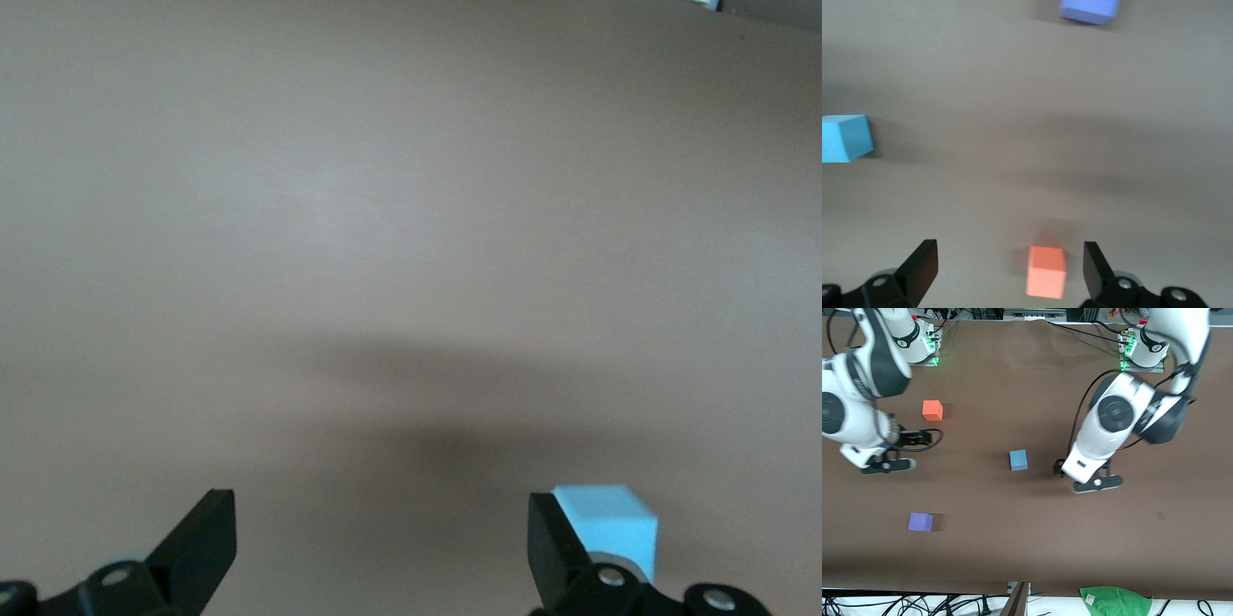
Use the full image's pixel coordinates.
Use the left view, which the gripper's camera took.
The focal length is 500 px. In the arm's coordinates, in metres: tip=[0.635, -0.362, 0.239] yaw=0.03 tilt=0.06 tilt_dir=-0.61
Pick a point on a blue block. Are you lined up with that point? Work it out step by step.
Blue block: at (611, 520)
Going straight down, the gripper lands at: (387, 353)
Error right in the picture ≈ 0.158 m
Error up in the picture ≈ -0.112 m
Picture right, in the arm's axes = (cos(yaw), sin(yaw)) = (cos(0.03), sin(0.03)) = (1.000, 0.030)
Picture up, in the arm's axes = (-sin(yaw), cos(yaw)) = (-0.030, 1.000)
Move = error right × picture right + error up × picture up = 0.158 × (1.000, 0.030) + (-0.112) × (-0.030, 1.000) = (0.161, -0.107) m
Goal = tip + move = (0.635, -0.362) + (0.161, -0.107) = (0.796, -0.469) m
Length of the move = √(0.161² + (-0.107)²) = 0.193 m
Lined up (within 0.02 m)? 0.193 ≥ 0.02, so no
